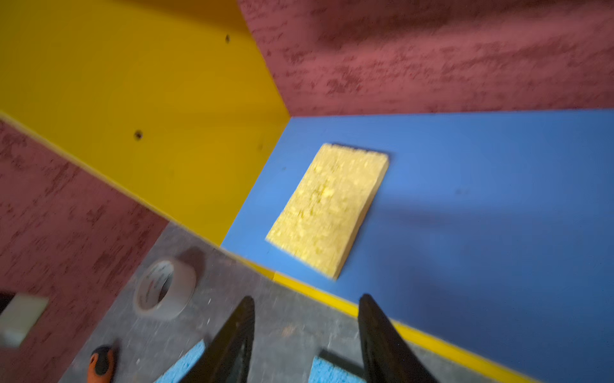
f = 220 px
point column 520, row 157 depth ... 0.17 metres
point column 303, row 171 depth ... 0.26 metres
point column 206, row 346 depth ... 0.33 metres
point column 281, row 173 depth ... 0.27 metres
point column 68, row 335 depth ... 0.45 metres
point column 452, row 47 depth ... 0.29 metres
